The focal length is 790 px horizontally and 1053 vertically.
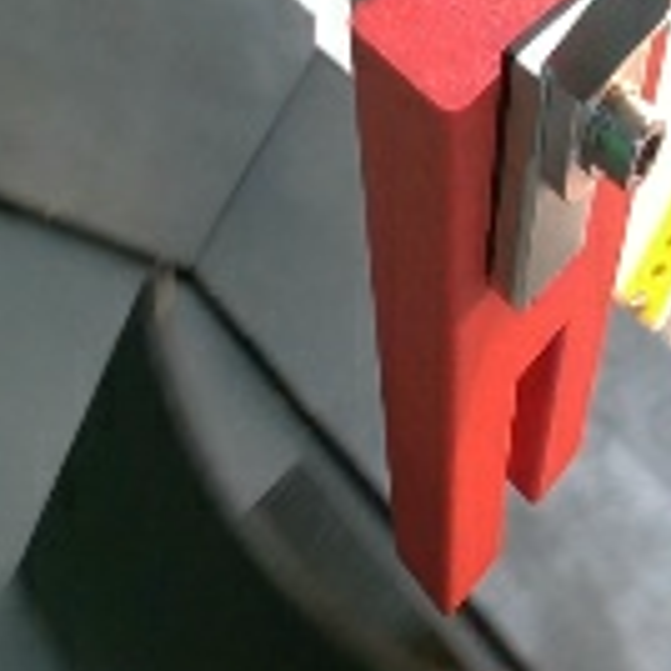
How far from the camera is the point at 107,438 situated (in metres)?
0.210

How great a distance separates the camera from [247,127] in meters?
0.576

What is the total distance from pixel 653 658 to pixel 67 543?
0.921 ft

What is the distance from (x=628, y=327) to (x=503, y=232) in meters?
0.392

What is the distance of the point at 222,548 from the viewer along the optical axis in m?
0.185

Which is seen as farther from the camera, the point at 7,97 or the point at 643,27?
the point at 7,97

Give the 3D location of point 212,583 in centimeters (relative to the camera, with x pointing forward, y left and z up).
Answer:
(18.5, 2.8, -4.3)

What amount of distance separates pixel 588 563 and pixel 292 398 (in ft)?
0.596

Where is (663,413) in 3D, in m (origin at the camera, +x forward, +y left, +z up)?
(0.445, -0.194, -0.034)

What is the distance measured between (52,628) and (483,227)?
148 millimetres

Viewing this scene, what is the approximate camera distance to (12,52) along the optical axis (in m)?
0.423

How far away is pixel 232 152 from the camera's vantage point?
1.838ft

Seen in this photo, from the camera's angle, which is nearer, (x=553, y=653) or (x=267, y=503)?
(x=267, y=503)

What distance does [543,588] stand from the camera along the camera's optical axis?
386mm

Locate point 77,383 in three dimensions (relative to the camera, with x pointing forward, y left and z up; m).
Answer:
(0.330, 0.104, -0.015)

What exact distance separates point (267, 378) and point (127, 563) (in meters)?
0.281

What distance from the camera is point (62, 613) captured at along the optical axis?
8.34 inches

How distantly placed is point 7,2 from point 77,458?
0.276 m

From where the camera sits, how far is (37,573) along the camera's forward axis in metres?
0.219

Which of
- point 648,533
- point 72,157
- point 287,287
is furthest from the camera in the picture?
point 287,287

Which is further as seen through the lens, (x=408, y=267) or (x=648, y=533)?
(x=648, y=533)

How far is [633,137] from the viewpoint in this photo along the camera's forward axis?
10.4 cm

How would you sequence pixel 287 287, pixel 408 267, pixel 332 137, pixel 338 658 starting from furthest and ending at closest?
pixel 332 137
pixel 287 287
pixel 338 658
pixel 408 267
